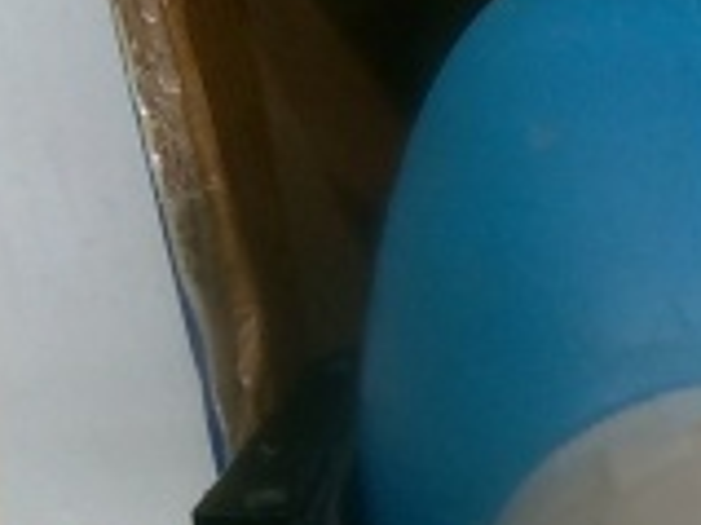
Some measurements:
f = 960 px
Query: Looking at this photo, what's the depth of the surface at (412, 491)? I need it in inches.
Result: 3.1in
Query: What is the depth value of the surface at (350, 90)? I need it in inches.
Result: 6.6in
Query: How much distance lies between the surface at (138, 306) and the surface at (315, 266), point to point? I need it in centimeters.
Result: 18.3cm
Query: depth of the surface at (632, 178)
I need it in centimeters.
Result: 7.5cm
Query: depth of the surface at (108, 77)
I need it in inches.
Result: 10.9in
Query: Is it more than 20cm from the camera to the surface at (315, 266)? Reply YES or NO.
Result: NO
